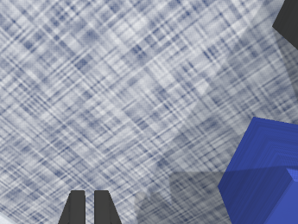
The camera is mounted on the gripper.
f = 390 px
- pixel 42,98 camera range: 178 mm
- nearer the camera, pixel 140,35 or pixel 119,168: pixel 140,35
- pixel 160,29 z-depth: 168 mm
